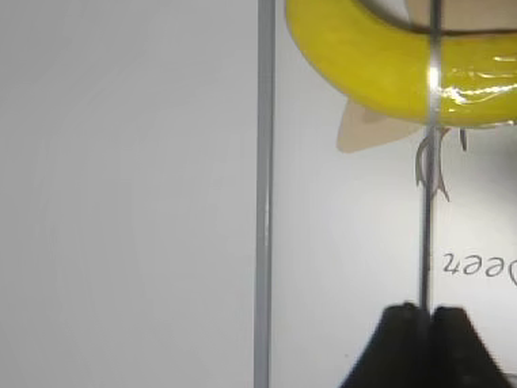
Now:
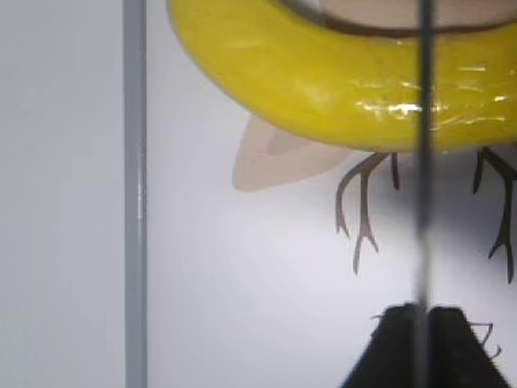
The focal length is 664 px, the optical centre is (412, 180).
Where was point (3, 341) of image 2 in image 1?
[167, 270]
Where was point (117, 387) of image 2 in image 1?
[249, 308]
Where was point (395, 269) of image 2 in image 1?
[463, 214]
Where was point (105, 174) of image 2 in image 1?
[242, 141]
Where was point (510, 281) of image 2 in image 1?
out of view
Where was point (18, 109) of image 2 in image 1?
[181, 92]
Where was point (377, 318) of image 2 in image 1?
[449, 256]
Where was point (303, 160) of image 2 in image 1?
[390, 128]
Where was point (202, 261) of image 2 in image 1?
[313, 208]
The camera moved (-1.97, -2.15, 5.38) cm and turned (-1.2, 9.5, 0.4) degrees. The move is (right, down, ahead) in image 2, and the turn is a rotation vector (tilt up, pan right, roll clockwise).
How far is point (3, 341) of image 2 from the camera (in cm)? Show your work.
In image 1: (167, 270)
Lens distortion: too large to triangulate
Estimated depth ≈ 25.5 cm
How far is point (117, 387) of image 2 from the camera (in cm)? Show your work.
In image 1: (249, 308)
Lens distortion: small
Without the rotation = (249, 308) rotated by (1.2, -9.5, -0.4) degrees = (128, 302)
Parallax in y = 302 - 387 = -85 px
Pixels from centre = 302 - 180 = 122 px
Depth = (focal length × move down - pixels from centre × move ahead) / parallax = (664 × (-2.15) - 122 × 5.38) / (-85) = (-1427.6 - 656.36) / (-85) = -2083.96 / (-85) = 24.5 cm
